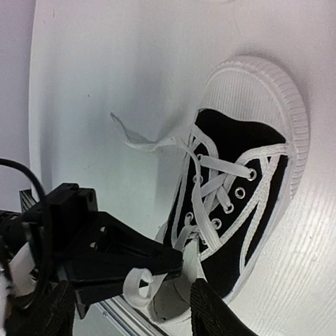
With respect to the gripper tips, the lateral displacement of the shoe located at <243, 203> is 77 mm right.
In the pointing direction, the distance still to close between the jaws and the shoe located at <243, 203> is 71 mm.
